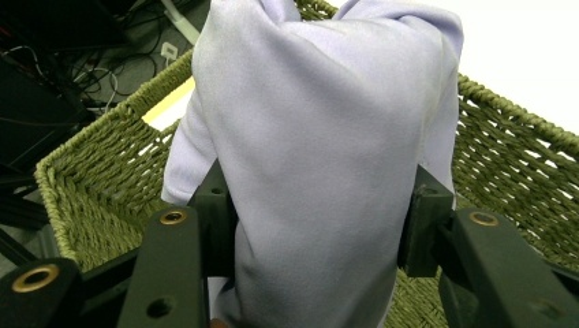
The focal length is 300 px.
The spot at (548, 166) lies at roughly 6.4 inches from the camera.
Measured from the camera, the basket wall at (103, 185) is 10.8 inches away.
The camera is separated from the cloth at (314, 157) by 2.8 inches.
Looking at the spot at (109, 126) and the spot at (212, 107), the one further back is the spot at (109, 126).
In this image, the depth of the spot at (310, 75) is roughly 2.6 inches.
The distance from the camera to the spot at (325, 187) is 2.8 inches.
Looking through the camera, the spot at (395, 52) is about 2.9 inches away.
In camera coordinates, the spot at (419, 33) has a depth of 3.2 inches.
